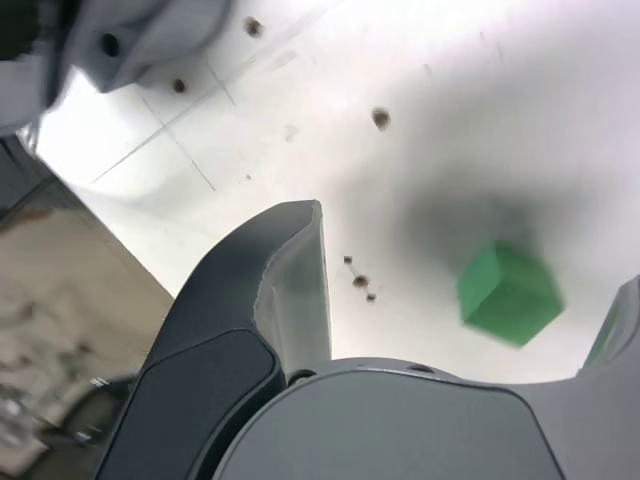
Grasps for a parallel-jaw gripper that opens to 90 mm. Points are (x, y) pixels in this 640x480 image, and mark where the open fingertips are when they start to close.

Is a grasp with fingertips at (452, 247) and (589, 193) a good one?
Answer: No

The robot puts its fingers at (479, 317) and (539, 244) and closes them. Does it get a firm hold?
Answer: Yes

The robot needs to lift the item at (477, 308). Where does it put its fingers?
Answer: [[457, 313], [577, 271]]

